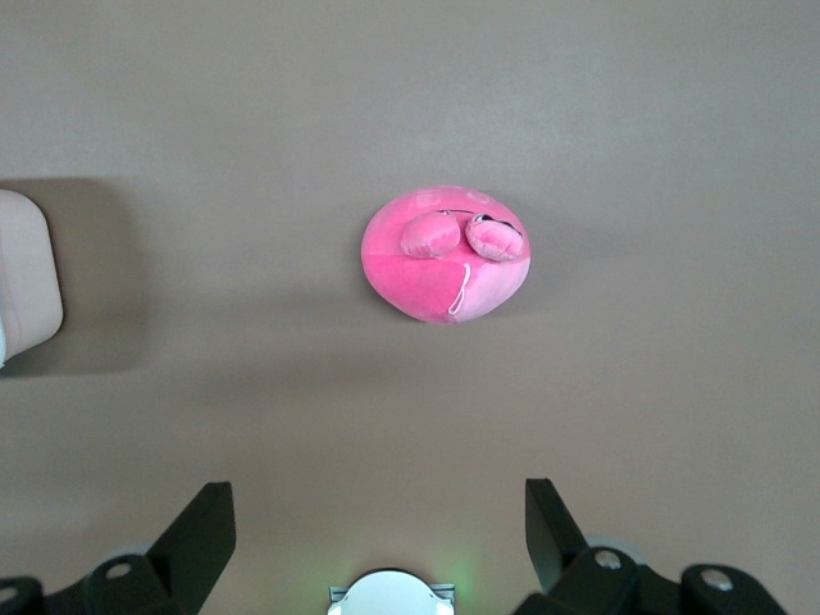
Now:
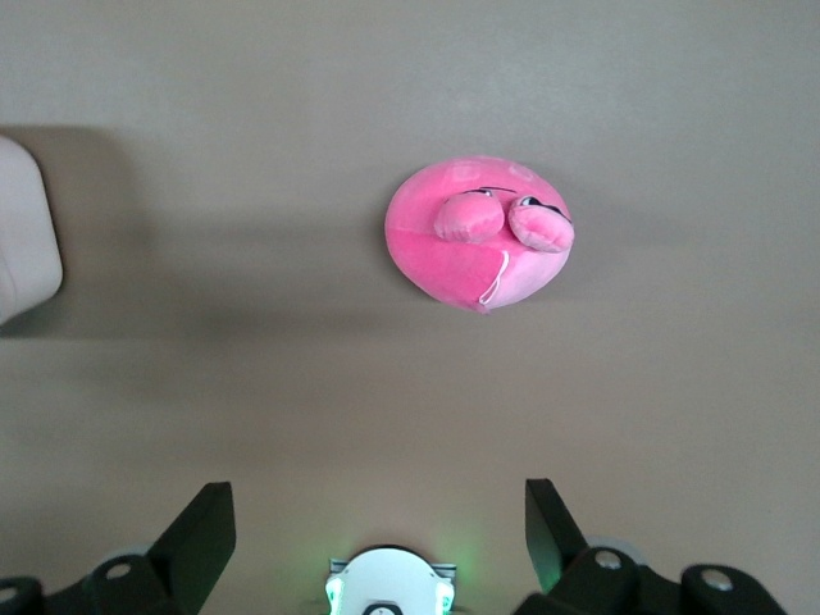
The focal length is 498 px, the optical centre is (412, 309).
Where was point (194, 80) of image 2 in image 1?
[184, 136]
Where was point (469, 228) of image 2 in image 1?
[429, 242]
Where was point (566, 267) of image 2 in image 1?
[529, 279]
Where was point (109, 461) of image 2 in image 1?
[109, 500]
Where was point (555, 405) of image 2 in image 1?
[534, 414]
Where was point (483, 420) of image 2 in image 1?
[467, 434]
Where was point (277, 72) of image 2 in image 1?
[258, 125]
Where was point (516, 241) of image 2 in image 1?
[475, 254]
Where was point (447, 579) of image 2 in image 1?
[447, 600]
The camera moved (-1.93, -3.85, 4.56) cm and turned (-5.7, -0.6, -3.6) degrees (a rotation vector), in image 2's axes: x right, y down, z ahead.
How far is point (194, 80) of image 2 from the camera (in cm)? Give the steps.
Match in image 1: (184, 136)
Lens distortion: small
Without the rotation = (184, 136) rotated by (5.7, 0.6, 3.6) degrees = (194, 65)
Parallax in y = 65 - 80 = -15 px
Pixels from centre = 65 - 309 = -244 px
Depth = (focal length × move down - pixels from centre × move ahead) / parallax = (498 × (-3.85) - (-244) × 4.56) / (-15) = (-1917.3 - (-1112.64)) / (-15) = -804.66 / (-15) = 53.6 cm
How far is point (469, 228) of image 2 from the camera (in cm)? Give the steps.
Match in image 1: (429, 242)
Lens distortion: small
Without the rotation = (429, 242) rotated by (5.7, 0.6, 3.6) degrees = (440, 192)
Parallax in y = 192 - 228 = -36 px
Pixels from centre = 192 - 309 = -117 px
Depth = (focal length × move down - pixels from centre × move ahead) / parallax = (498 × (-3.85) - (-117) × 4.56) / (-36) = (-1917.3 - (-533.52)) / (-36) = -1383.78 / (-36) = 38.4 cm
